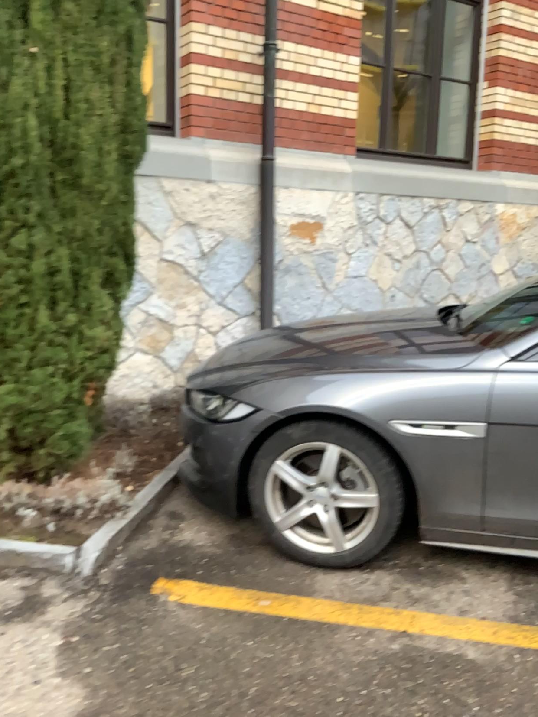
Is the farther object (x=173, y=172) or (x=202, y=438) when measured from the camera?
(x=173, y=172)

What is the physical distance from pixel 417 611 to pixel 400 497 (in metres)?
0.46

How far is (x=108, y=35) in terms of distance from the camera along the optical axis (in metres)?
2.98

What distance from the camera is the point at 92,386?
3.36m

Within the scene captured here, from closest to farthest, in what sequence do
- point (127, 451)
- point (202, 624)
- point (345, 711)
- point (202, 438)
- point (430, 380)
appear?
point (345, 711) < point (202, 624) < point (430, 380) < point (202, 438) < point (127, 451)

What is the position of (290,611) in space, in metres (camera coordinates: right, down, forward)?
(0.08, 0.93, 2.54)

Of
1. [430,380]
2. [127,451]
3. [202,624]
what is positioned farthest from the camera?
[127,451]

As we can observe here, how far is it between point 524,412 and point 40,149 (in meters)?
2.19

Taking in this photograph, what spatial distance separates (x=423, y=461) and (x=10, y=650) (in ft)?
5.26

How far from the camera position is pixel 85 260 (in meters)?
3.15

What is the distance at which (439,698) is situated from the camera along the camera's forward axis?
2.09 meters

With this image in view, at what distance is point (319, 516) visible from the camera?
2827mm

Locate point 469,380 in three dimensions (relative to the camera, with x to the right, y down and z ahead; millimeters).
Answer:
(744, 81, 2597)

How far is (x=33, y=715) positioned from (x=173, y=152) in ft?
12.7

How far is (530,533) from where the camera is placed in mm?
2629

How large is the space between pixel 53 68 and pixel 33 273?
0.85 metres

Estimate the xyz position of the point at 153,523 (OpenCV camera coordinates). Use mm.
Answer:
(-536, 768, 3229)

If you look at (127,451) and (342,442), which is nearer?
(342,442)

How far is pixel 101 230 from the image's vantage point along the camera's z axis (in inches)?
126

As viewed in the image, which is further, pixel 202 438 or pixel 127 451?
pixel 127 451

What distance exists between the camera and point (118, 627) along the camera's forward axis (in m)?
2.42

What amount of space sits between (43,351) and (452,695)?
6.79 ft

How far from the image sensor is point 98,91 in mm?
2985
